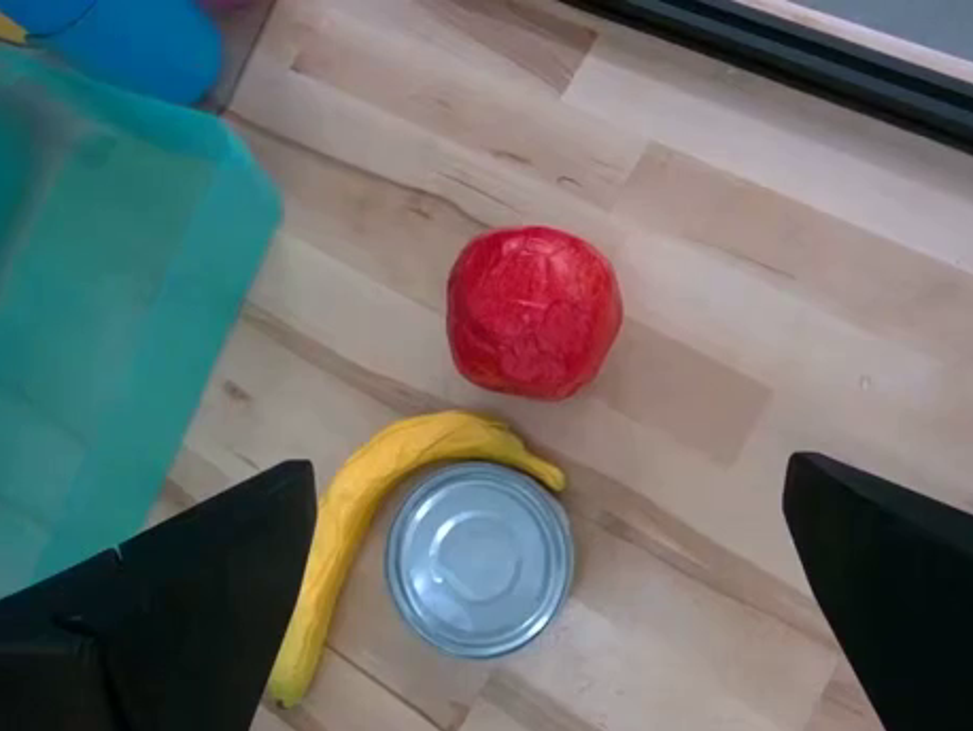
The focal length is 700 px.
[INFO] the red fruit near (536,304) aperture needed: 7.2 centimeters
[INFO] the can near (479,555) span across: 8.5 centimeters
[INFO] lens-to-can near (479,555) distance: 31.1 centimeters
[INFO] viewer distance to the banana near (436,436): 32.3 centimeters
